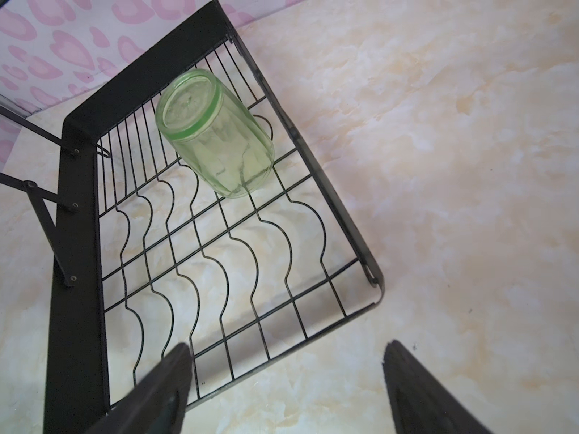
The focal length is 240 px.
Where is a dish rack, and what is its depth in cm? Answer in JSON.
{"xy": [244, 276], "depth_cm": 24.9}
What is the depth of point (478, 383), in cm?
17.1
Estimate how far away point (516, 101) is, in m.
0.222
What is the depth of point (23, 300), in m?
0.374
